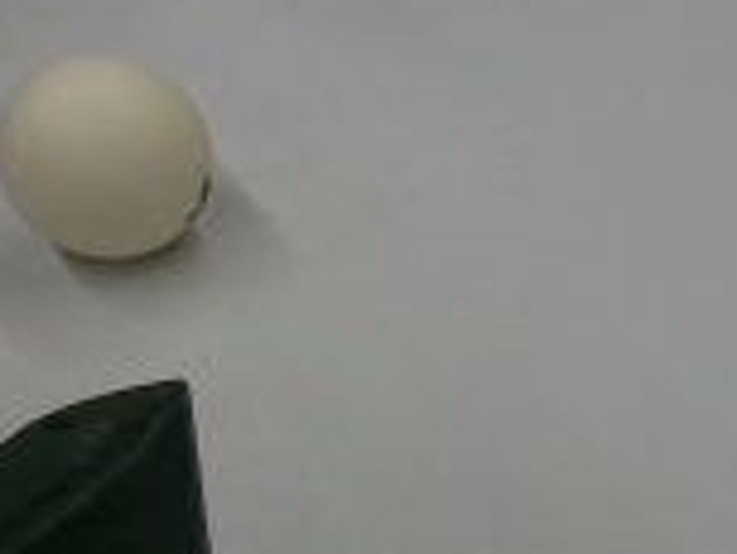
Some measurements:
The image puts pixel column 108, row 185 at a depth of 0.22 m.
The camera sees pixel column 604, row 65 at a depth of 0.29 m.
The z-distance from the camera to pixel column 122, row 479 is 0.08 m.
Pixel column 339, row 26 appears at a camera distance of 0.31 m.
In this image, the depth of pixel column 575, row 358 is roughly 0.21 m.
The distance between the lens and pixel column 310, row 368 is 0.21 m.
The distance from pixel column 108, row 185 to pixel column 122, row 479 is 0.15 m.
